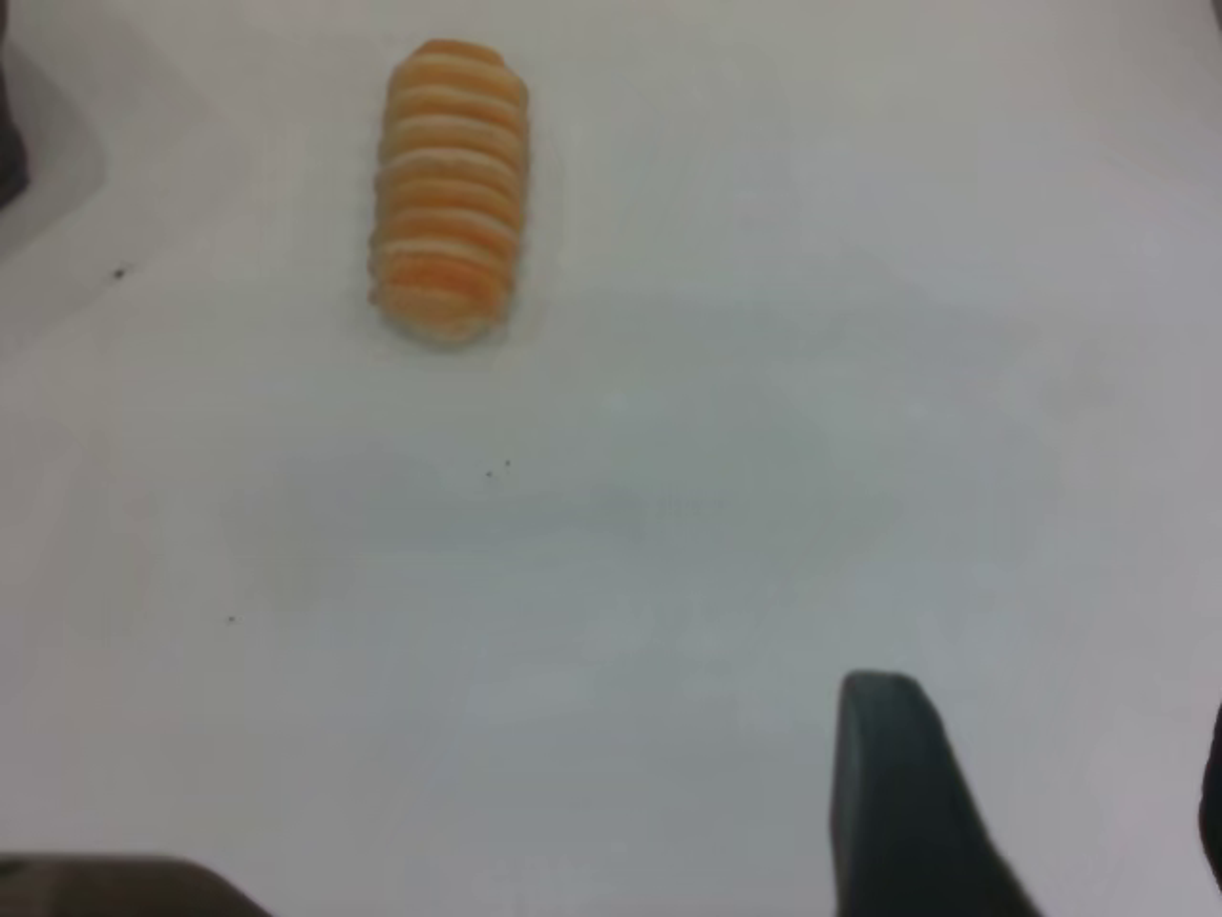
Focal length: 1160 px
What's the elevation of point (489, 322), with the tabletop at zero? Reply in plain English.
It's 0.7in up.
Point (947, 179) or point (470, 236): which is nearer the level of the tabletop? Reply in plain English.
Point (947, 179) is lower.
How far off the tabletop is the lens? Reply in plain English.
The camera is at 16.5in.
